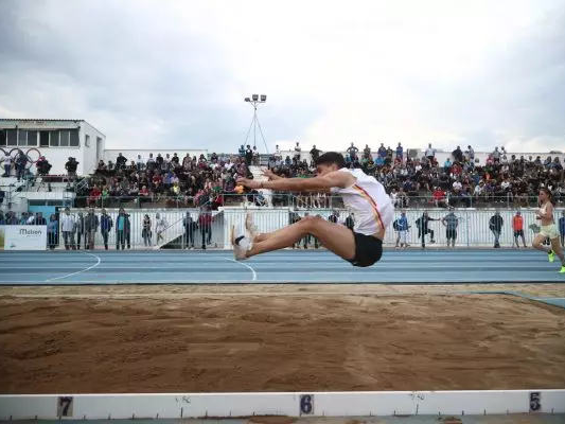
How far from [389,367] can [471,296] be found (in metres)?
5.01

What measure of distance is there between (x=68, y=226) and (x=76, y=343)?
1762 centimetres

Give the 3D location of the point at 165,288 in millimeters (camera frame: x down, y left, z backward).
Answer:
(1649, 2503, -9908)

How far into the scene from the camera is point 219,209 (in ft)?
73.0

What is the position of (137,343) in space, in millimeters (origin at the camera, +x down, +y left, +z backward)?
(1489, 1638, -5205)

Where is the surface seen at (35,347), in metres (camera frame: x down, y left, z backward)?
(1.49, 2.72, -5.07)

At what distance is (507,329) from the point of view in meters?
6.17

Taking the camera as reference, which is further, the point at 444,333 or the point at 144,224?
the point at 144,224

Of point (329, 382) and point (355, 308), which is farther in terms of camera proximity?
point (355, 308)

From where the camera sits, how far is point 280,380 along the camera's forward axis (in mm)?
4137

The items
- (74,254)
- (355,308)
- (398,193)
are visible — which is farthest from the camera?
(398,193)

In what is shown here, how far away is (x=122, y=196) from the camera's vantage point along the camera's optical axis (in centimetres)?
2309

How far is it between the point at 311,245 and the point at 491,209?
9.26 m

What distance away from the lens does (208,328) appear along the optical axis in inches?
238

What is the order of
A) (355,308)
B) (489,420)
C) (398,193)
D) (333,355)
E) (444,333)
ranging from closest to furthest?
(489,420) < (333,355) < (444,333) < (355,308) < (398,193)

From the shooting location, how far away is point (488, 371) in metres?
4.43

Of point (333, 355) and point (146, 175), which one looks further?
point (146, 175)

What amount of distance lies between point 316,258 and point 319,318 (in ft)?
38.8

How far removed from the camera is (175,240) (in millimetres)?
22502

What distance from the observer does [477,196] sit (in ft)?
78.1

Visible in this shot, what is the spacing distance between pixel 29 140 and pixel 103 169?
9888 mm

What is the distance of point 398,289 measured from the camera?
31.8ft

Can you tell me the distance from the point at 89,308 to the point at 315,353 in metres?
4.14
